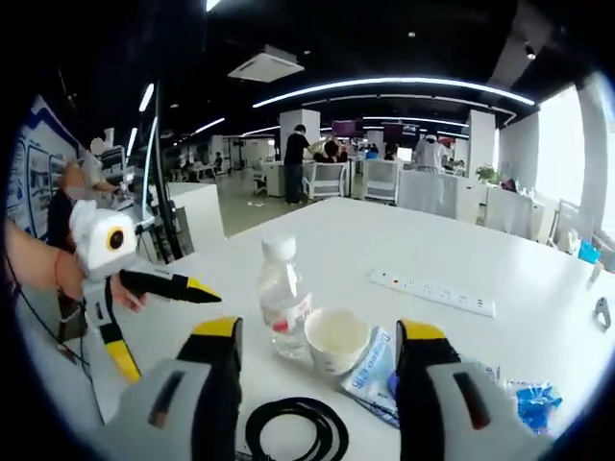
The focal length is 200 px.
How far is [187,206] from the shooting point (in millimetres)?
1601

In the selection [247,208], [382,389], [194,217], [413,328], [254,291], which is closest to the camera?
[413,328]

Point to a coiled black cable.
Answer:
[295, 429]

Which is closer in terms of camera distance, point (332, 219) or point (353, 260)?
point (353, 260)

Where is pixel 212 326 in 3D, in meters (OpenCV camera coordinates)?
(-0.049, 0.044, 0.079)

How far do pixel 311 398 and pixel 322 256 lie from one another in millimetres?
352

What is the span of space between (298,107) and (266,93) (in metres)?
1.435

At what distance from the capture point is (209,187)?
1.732 metres

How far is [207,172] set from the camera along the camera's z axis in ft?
15.901

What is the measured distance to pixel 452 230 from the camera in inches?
25.26

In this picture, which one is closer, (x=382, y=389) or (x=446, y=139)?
(x=382, y=389)

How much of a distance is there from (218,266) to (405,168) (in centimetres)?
270.0

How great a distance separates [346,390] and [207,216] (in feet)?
6.524

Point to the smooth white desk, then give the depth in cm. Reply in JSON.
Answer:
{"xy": [404, 250], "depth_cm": 52.1}

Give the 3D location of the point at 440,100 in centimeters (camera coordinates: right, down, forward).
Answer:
(308.1, -330.0, 347.6)

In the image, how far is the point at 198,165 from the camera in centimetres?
464.1

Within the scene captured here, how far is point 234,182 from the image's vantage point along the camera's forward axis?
491.1 centimetres

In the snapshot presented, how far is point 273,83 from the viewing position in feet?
11.072

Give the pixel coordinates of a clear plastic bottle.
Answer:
(282, 300)

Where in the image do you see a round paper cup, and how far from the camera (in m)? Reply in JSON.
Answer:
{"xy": [335, 339], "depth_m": 0.190}

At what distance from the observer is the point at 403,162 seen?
2422mm
